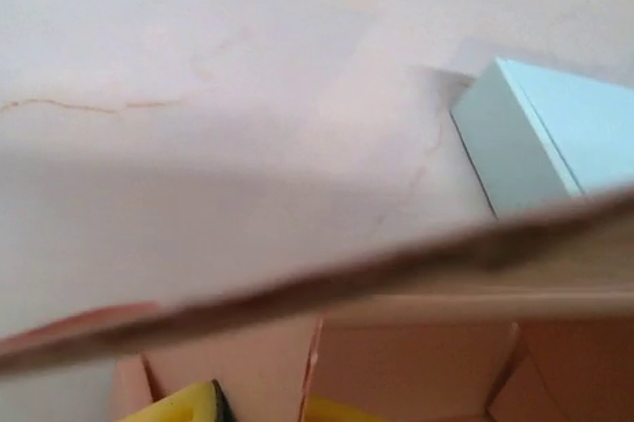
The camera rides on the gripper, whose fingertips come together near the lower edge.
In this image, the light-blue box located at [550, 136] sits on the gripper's right.
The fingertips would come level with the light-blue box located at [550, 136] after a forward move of 6.7 inches.
